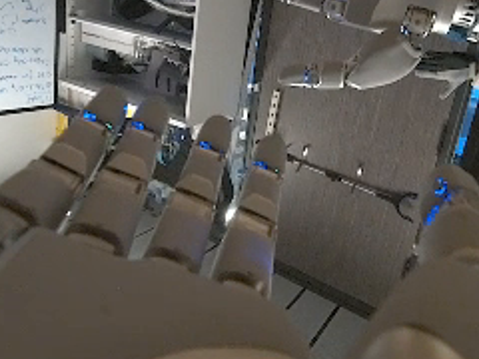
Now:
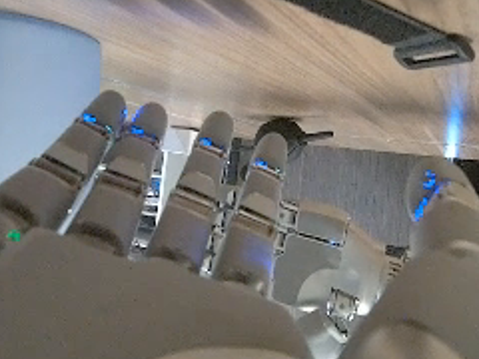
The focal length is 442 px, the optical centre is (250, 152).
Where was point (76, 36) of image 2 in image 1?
out of view
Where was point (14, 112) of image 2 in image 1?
out of view
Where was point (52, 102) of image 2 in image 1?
out of view
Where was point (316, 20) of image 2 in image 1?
out of view
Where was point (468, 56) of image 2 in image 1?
out of view
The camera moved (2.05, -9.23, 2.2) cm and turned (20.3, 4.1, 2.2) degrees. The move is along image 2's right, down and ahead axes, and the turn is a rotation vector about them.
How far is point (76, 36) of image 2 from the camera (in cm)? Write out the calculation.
Match in image 1: out of view, so can't triangulate
Depth ≈ 24.4 cm
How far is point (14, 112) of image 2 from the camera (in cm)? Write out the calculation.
Match in image 1: out of view, so can't triangulate
Depth ≈ 22.0 cm
